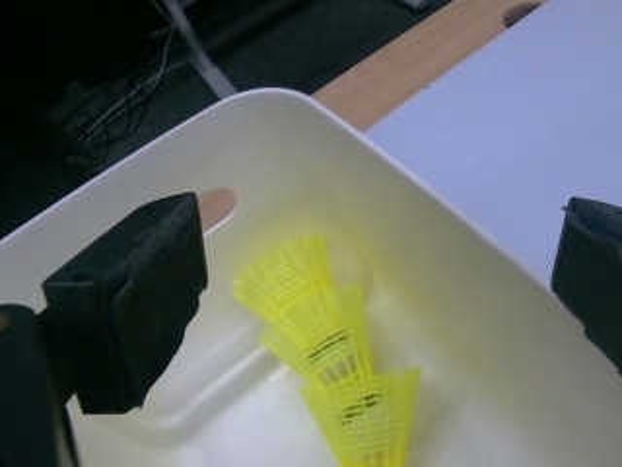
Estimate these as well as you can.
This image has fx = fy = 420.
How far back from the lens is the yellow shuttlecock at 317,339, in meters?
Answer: 0.228 m
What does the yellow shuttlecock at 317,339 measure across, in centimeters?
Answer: 5.5 cm
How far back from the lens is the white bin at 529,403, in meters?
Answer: 0.184 m
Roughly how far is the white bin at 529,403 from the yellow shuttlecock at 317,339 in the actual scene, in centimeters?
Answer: 10.7 cm
